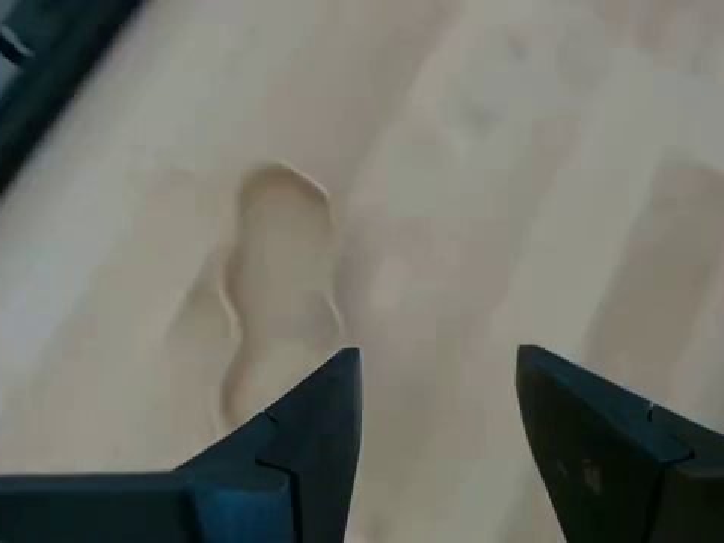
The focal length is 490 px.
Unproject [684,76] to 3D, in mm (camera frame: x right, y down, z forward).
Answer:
(178, -108, 258)

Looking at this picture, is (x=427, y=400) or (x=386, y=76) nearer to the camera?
(x=427, y=400)

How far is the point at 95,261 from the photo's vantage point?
255mm

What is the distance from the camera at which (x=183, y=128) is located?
267mm

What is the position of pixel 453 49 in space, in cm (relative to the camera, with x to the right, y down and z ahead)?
(5.1, -12.4, 26.9)

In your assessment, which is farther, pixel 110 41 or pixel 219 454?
pixel 110 41

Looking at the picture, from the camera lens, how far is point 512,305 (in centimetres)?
24.0

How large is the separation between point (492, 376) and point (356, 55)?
7.35 inches

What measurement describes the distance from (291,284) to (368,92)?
11.2 cm

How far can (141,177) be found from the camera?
263mm

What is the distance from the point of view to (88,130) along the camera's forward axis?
270 mm

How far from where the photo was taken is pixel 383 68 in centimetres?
26.9

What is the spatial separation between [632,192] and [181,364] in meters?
0.246

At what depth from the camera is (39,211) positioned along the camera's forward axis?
262mm

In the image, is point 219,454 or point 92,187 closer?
point 219,454

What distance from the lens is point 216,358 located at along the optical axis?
0.242 m

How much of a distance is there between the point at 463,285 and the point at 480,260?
0.052ft

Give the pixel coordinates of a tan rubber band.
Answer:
(276, 279)
